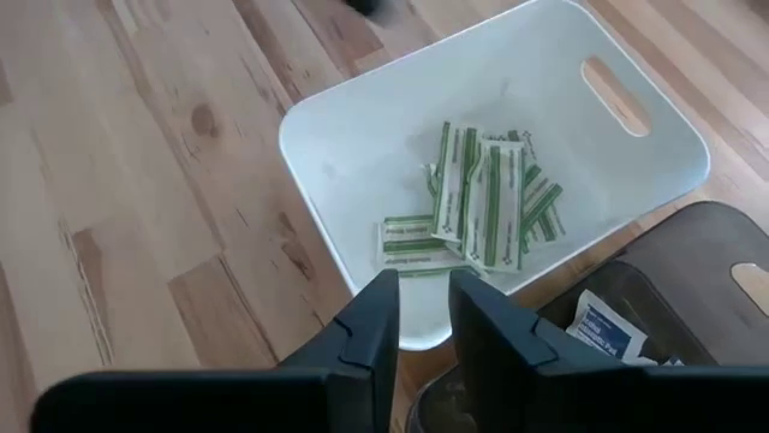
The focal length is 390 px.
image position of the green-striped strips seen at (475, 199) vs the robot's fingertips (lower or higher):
higher
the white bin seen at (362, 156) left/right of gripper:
left
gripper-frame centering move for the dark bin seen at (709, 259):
right: 15 cm, then down: 3 cm
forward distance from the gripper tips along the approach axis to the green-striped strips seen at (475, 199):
15 cm
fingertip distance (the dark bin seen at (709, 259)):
18 cm
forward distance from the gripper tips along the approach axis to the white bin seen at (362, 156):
17 cm
